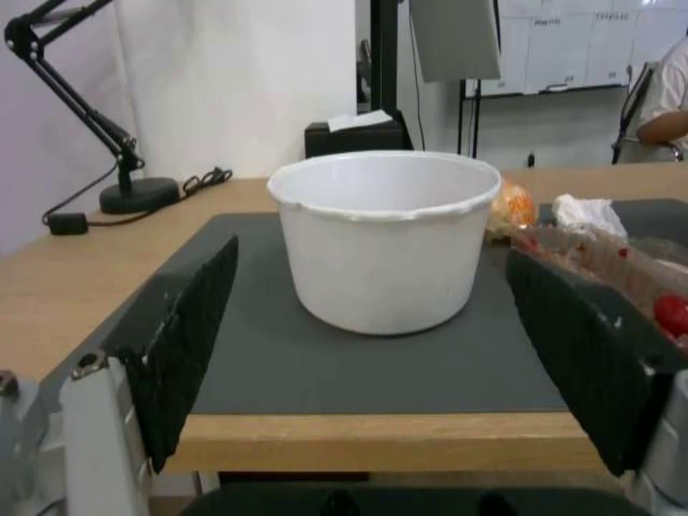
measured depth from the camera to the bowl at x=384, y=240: 26.1 cm
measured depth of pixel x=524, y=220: 42.6 cm
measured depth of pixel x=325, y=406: 25.5 cm
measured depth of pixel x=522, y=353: 28.2 cm
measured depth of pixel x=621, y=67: 265.5 cm
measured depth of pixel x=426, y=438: 23.5 cm
